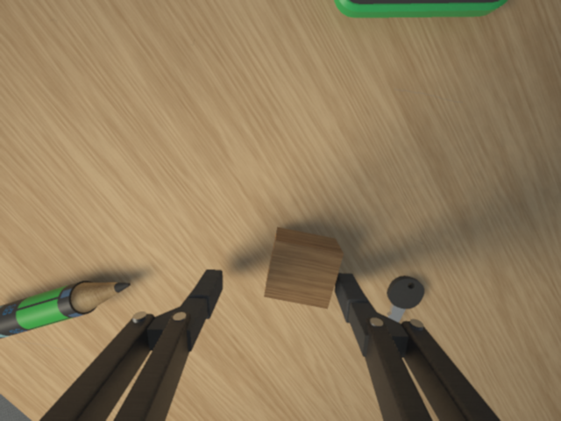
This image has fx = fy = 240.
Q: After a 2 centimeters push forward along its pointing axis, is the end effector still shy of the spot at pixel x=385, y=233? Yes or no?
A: No
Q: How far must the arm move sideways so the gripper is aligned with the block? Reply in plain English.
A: For the block: 1.2 centimeters right.
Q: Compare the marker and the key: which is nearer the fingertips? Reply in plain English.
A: The key — that one's closer.
